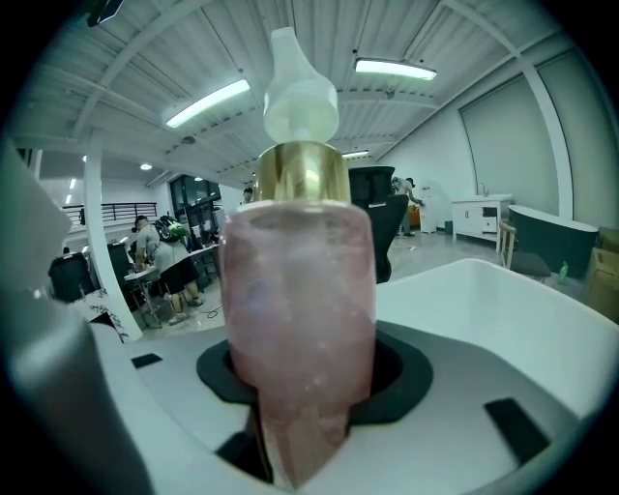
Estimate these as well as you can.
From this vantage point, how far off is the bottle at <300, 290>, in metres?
0.046

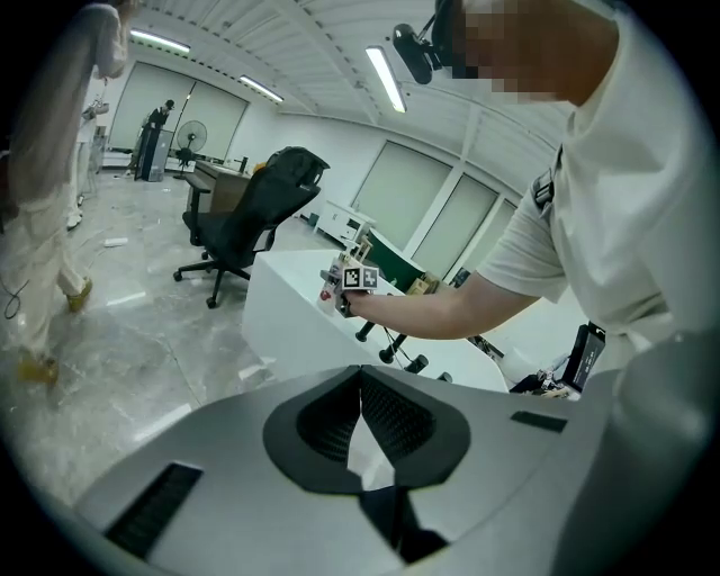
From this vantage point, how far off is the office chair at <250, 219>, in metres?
0.755

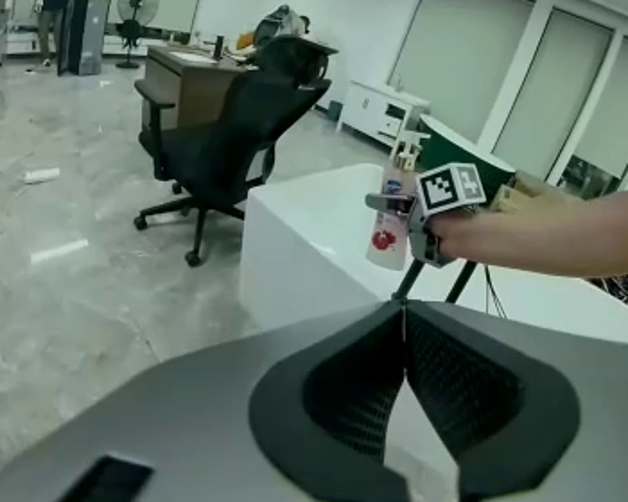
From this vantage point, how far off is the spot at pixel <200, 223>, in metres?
1.400

